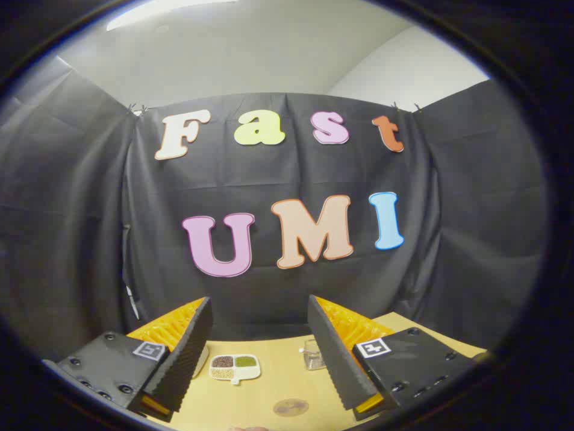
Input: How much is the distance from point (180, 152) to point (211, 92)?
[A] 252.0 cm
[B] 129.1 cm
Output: B
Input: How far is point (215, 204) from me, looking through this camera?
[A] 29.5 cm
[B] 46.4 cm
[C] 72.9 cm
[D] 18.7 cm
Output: C
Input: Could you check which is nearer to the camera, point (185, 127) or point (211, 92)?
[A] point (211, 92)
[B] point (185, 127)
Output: B
